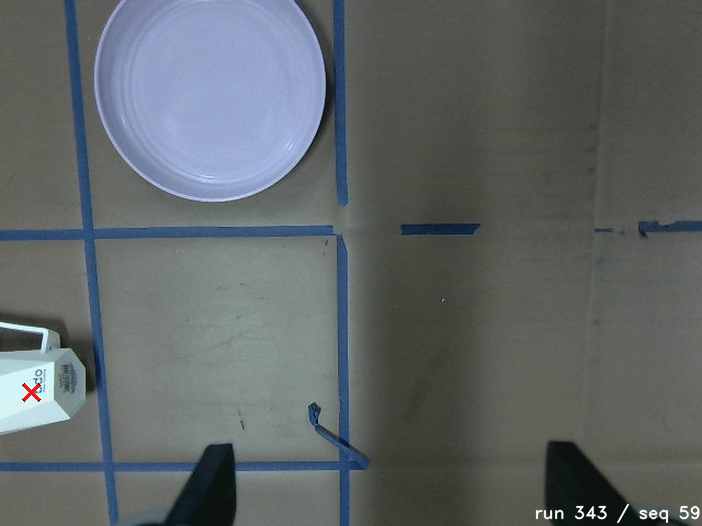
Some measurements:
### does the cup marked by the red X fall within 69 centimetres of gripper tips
Yes.

